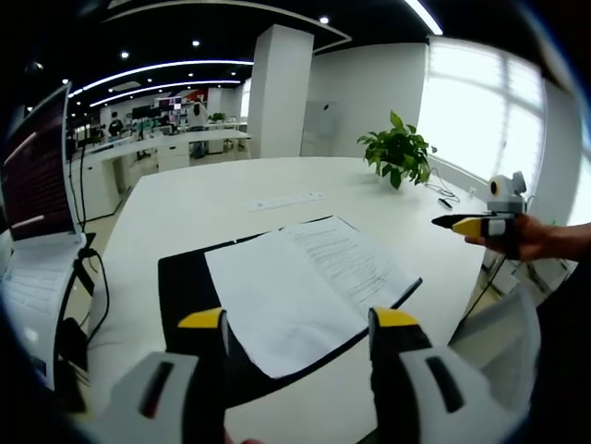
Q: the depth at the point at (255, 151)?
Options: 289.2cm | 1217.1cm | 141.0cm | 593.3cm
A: 289.2cm
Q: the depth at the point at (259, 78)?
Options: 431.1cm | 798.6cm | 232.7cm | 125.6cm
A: 232.7cm
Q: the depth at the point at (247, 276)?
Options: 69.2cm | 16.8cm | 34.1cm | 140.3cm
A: 34.1cm
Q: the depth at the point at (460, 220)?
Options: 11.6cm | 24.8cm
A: 24.8cm
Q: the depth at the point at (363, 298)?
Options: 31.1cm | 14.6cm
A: 31.1cm
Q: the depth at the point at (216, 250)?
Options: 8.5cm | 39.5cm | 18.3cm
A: 39.5cm
